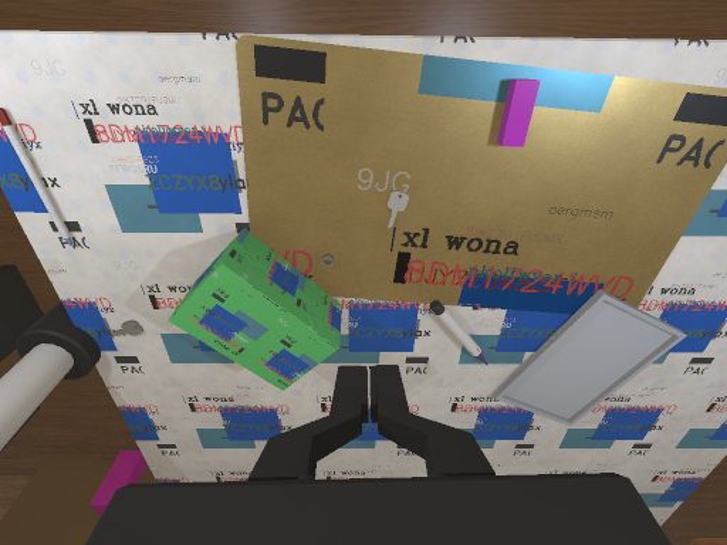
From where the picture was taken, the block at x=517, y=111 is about 12.8 inches away.
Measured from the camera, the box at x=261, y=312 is 14.3 inches away.
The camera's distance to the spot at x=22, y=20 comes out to 33.2 inches.
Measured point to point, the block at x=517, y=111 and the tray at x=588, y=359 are 14.4 inches apart.
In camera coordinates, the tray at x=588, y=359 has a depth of 19.9 inches.
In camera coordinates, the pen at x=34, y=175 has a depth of 14.2 inches.
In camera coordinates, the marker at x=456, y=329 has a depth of 18.1 inches.
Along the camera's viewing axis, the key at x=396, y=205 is 15.1 inches out.
